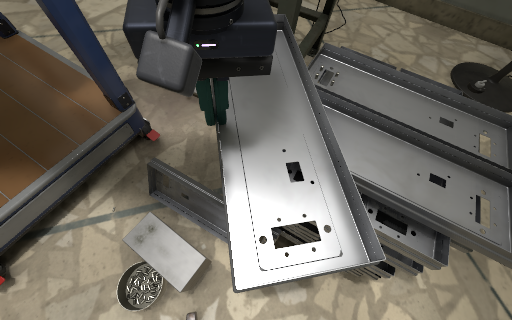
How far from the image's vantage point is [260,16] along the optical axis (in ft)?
0.541

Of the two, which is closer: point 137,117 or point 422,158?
point 422,158

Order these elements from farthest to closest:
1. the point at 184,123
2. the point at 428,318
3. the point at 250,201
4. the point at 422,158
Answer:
the point at 184,123
the point at 428,318
the point at 422,158
the point at 250,201

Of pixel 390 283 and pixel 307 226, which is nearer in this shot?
pixel 307 226

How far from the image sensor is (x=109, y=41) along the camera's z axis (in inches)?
39.21

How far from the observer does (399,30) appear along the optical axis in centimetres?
122.6

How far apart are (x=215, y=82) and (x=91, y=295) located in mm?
639

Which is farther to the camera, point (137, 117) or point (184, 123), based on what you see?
point (184, 123)

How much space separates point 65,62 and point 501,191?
1.120 m

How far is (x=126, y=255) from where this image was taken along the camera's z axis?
585 mm

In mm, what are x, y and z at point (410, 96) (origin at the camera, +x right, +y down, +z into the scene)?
(314, -129, 441)

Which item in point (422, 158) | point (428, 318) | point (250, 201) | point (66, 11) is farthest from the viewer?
point (428, 318)

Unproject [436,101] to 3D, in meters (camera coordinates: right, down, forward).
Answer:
(0.366, -0.119, 0.439)

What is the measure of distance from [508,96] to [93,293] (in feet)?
5.649

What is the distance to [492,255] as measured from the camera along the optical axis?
290 mm

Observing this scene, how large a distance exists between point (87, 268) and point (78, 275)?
2.3 centimetres

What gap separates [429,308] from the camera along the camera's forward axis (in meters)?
0.578

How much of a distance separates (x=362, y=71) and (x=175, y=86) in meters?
0.476

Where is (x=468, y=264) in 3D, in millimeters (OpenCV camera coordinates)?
(628, 309, 640)

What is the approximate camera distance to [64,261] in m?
0.567

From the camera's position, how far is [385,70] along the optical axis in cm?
44.2

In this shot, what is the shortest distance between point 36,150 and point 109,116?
0.592 feet

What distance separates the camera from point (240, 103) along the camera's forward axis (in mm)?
300
